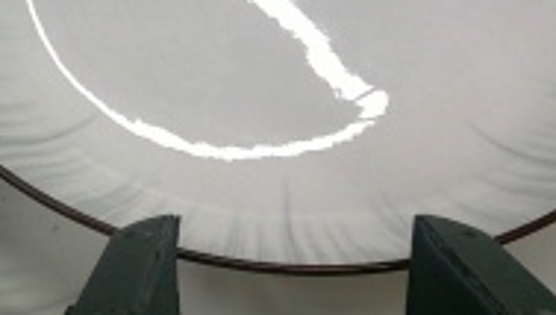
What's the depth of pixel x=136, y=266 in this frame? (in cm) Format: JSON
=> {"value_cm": 7.9}
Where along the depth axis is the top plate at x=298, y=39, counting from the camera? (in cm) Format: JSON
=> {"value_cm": 17.2}
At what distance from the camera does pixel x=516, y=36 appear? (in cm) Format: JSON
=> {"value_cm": 16.8}
